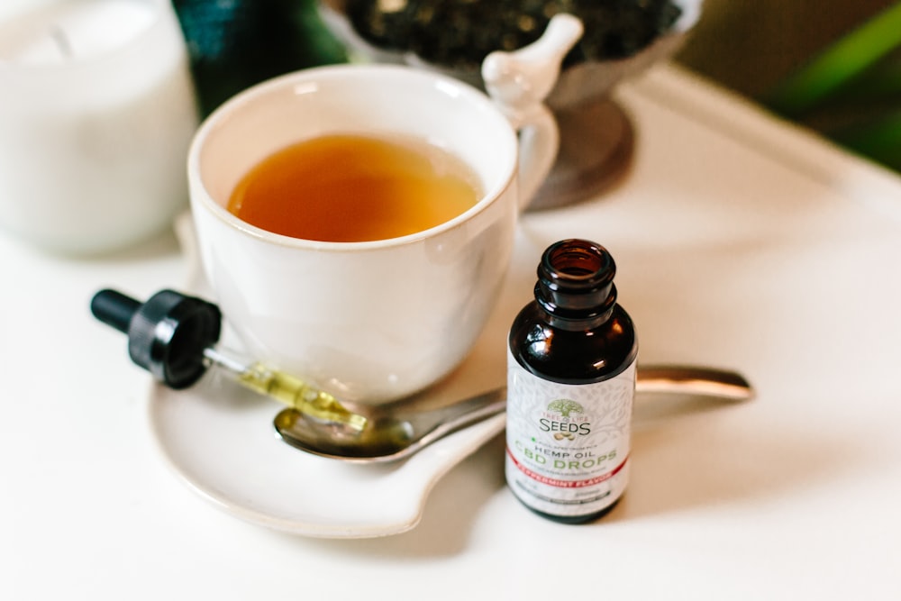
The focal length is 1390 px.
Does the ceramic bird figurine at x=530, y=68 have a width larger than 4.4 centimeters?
no
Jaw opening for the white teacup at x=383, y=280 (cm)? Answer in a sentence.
Side to side, the width of the white teacup at x=383, y=280 is about 9.3 centimeters.
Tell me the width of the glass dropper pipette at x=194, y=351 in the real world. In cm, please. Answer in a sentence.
The breadth of the glass dropper pipette at x=194, y=351 is about 2.4 centimeters.
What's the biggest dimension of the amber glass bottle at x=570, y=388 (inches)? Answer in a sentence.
In the real world, the longest dimension of the amber glass bottle at x=570, y=388 is about 2.9 inches.
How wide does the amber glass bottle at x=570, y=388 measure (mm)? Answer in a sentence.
The true width of the amber glass bottle at x=570, y=388 is 32 millimeters.
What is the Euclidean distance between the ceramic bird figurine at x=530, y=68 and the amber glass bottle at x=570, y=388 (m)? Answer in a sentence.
The amber glass bottle at x=570, y=388 lies at a distance from the ceramic bird figurine at x=530, y=68 of about 0.101 meters.
